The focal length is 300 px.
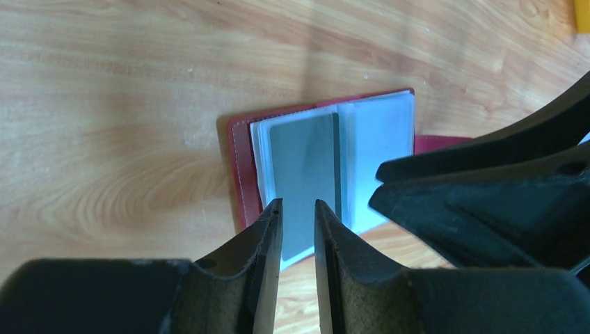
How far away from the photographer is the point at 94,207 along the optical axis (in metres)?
0.13

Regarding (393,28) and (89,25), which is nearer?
(89,25)

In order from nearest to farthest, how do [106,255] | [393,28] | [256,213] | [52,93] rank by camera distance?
[52,93] → [106,255] → [256,213] → [393,28]

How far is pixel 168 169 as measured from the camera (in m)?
0.15

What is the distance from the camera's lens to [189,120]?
14.8cm

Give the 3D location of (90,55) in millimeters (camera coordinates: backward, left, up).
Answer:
(-120, 85, 46)

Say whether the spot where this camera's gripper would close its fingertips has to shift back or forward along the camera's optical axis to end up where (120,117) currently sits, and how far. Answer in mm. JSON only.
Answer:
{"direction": "back", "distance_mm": 18}

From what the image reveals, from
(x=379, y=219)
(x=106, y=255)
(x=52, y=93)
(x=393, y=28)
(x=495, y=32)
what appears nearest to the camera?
(x=52, y=93)

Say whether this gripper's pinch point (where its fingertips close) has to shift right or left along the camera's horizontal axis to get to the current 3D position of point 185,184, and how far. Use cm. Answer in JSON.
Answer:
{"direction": "left", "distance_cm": 5.8}

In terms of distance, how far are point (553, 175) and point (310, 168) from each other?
0.12 metres

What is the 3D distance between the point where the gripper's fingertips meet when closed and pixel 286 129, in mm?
48

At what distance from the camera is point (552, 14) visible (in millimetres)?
353

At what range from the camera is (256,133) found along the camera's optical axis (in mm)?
164

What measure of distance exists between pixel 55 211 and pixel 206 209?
0.07 m

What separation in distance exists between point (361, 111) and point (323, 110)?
2.8cm

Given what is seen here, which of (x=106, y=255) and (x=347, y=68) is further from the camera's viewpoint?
(x=347, y=68)

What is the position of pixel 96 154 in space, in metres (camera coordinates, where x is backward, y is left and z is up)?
(-0.129, 0.089, 0.007)

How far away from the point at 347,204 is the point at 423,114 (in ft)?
0.36

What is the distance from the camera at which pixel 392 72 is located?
0.727ft

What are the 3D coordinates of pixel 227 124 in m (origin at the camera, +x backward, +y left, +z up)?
(-0.160, 0.039, 0.024)

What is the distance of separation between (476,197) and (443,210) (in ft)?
0.05

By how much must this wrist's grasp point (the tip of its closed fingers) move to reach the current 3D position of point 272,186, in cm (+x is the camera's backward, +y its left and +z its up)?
(-2.7, 1.5, 0.8)

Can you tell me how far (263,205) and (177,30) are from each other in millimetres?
101

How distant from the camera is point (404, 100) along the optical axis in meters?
0.22

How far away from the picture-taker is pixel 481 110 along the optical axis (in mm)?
311

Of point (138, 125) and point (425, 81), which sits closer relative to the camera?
point (138, 125)

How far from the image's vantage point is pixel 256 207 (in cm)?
17.9
